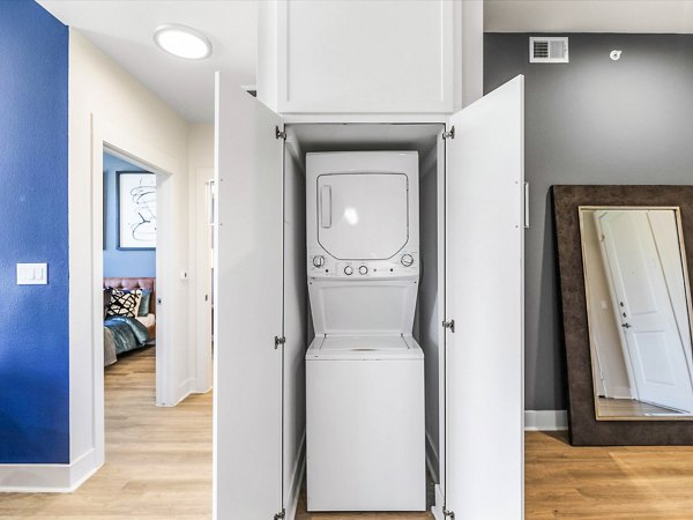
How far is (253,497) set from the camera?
1.41m

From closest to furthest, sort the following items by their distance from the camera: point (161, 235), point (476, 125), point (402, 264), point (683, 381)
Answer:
point (476, 125) → point (402, 264) → point (683, 381) → point (161, 235)

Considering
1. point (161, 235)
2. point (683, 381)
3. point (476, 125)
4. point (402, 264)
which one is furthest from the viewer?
point (161, 235)

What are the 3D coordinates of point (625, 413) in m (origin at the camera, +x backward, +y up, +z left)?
(-2.49, -0.98, -1.79)

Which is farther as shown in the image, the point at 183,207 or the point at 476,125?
the point at 183,207

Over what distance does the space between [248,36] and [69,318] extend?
1.91 meters

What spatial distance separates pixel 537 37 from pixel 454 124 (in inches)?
66.1

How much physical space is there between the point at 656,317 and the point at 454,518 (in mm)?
1950

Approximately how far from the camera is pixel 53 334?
2146mm

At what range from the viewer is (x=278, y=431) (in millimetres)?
1651

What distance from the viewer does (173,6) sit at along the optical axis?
2.02m

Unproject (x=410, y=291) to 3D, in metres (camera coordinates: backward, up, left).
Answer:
(-2.15, -0.18, -0.36)

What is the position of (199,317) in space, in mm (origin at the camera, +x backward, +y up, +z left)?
(-3725, -551, 1418)

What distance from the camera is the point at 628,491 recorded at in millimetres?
2020

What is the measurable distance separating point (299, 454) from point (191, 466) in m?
0.71

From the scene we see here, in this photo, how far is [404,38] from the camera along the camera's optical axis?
1.61 m

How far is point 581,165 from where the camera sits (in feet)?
8.82

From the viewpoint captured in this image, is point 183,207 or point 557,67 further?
point 183,207

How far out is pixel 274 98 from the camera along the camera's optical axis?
165cm

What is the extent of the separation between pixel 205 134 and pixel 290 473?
311cm

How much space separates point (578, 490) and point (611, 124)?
2.33 m

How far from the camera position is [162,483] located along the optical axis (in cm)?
220

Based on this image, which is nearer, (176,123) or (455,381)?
(455,381)
